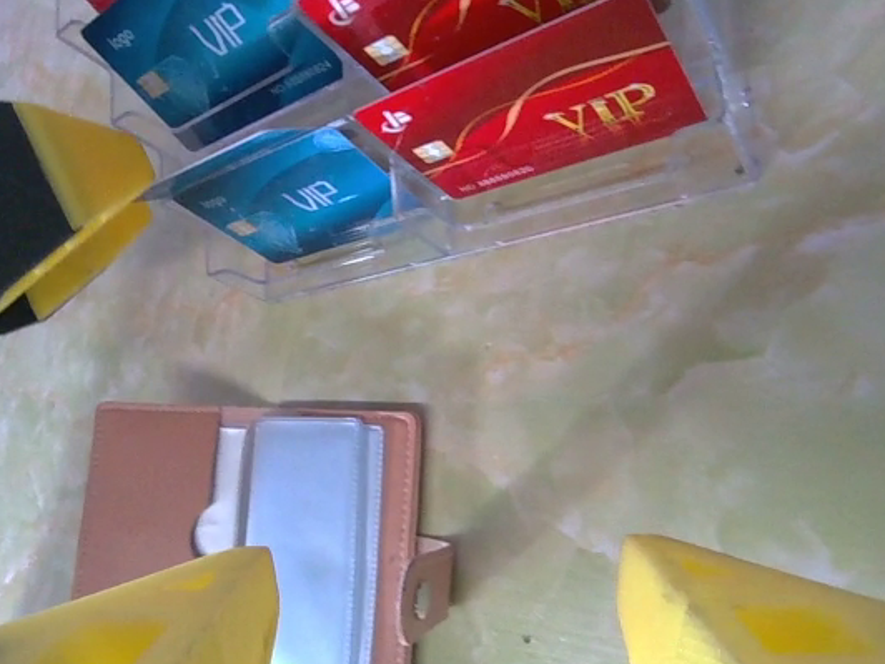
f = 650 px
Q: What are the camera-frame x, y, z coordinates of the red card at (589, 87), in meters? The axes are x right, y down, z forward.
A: (0.040, -0.060, 0.168)
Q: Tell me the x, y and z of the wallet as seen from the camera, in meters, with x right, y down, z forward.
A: (-0.125, 0.073, 0.284)
